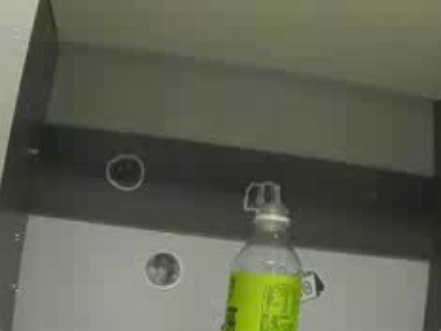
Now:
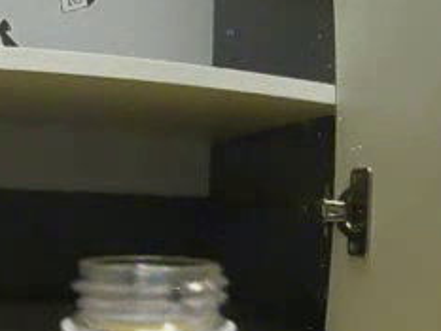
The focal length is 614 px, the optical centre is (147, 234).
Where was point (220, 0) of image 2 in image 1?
[434, 288]
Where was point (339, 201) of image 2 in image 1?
out of view
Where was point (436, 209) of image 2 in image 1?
out of view
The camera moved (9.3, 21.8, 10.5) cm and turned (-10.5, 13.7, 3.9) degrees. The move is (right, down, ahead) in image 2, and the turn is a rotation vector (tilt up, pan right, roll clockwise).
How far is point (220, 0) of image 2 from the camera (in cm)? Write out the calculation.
Same point in image 1: (434, 288)
Lens distortion: too large to triangulate
Estimated depth ≈ 64.2 cm
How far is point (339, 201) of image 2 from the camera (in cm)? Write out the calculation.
Same point in image 1: out of view, so can't triangulate
Estimated depth ≈ 39.9 cm
